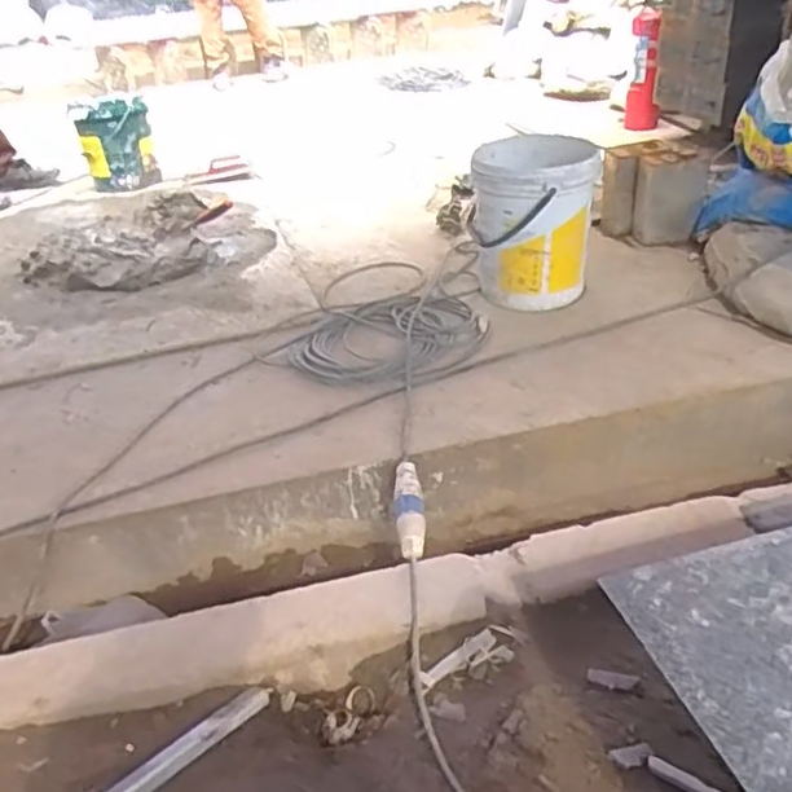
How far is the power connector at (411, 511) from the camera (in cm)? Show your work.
Edges: (403, 461), (414, 560)
Actual span ~ 17.2 cm
Apparent span = sqrt((414 - 403)**2 + (560 - 461)**2) = 100 px
Focal length ~ 760 px
Distance = focal length * actual span / apparent span = 760 * 17.2 / 100 = 130.7 cm
